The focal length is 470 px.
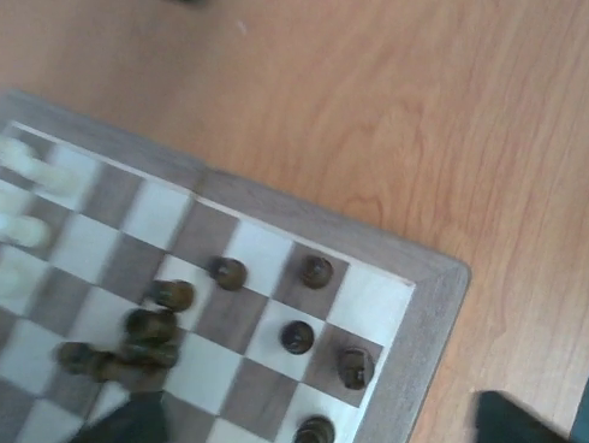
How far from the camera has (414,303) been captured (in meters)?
0.219

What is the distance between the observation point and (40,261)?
0.254 meters

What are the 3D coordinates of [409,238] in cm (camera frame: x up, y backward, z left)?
(-1.0, -25.2, -6.2)

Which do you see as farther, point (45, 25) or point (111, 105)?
point (45, 25)

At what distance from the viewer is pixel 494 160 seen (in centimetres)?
25.5

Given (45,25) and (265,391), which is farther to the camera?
(45,25)

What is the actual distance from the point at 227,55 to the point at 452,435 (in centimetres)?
25.0

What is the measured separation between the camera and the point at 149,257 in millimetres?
245

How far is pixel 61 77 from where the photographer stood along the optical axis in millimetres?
313

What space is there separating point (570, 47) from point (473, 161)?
0.292 ft

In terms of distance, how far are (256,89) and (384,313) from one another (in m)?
0.155

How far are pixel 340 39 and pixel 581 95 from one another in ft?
0.462

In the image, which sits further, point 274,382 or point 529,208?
point 529,208

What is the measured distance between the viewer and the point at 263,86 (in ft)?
0.946

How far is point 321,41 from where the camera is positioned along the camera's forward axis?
0.951 feet

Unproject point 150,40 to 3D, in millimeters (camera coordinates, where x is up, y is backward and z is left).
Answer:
(115, -309, 91)

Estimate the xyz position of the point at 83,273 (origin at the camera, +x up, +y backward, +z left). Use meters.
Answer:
(-0.027, -0.248, 0.110)

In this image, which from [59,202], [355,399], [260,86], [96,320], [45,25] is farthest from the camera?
[45,25]

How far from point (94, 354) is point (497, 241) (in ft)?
0.689

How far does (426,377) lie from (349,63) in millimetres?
183

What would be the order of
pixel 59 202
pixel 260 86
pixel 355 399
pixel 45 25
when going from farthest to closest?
1. pixel 45 25
2. pixel 260 86
3. pixel 59 202
4. pixel 355 399

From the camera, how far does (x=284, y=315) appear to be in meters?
0.227

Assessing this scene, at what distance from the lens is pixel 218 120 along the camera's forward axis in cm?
28.7
